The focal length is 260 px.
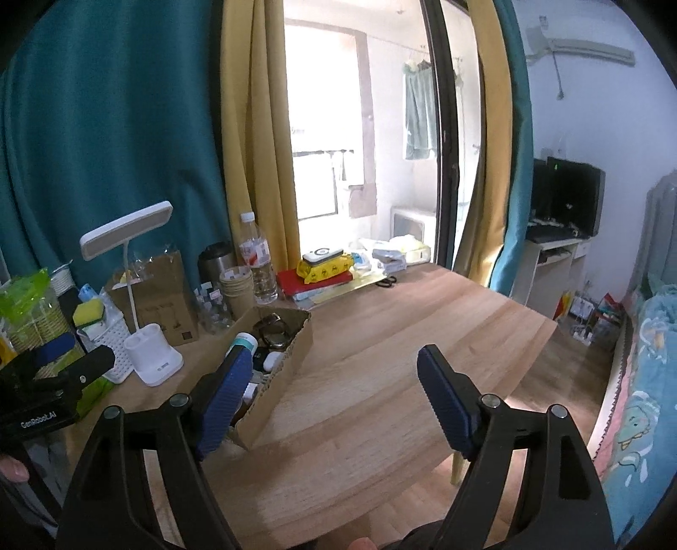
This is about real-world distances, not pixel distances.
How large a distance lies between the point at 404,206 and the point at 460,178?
4.941 ft

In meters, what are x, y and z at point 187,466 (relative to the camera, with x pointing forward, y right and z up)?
(0.047, -0.039, -0.051)

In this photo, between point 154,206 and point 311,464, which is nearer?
point 311,464

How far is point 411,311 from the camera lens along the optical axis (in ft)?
1.82

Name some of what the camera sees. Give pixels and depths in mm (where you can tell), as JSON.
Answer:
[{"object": "box", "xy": [275, 381], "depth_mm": 346}, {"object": "bottle", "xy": [244, 341]}, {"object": "watch", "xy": [273, 331]}, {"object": "bed", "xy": [648, 394]}]

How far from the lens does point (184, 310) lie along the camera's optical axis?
477 mm

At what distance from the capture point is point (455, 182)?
3.509ft

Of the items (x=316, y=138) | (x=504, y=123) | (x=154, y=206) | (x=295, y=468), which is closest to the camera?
(x=295, y=468)

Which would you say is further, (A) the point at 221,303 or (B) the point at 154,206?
(A) the point at 221,303

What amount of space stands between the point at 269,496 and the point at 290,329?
32.0cm

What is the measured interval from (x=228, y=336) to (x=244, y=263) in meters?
0.22

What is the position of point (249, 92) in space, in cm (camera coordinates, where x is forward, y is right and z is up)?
(48.6, -20.2, 43.7)

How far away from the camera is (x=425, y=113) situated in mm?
1582

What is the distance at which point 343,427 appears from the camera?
319 millimetres

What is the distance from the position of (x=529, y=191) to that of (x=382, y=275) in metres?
0.78

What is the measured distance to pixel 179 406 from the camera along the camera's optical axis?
70 millimetres

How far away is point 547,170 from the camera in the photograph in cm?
120.9

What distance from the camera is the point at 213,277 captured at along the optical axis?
0.56 meters
